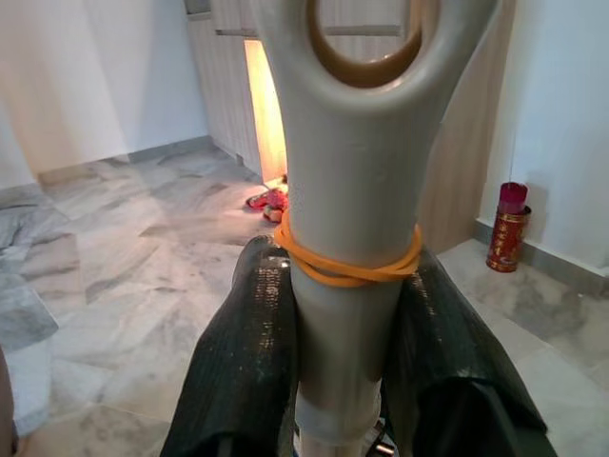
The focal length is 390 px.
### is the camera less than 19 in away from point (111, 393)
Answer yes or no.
No

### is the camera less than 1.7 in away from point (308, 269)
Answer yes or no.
No

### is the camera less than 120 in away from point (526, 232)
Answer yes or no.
Yes

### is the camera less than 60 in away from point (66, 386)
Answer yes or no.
Yes

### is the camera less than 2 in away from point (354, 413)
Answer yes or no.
No

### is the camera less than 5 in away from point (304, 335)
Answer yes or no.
Yes

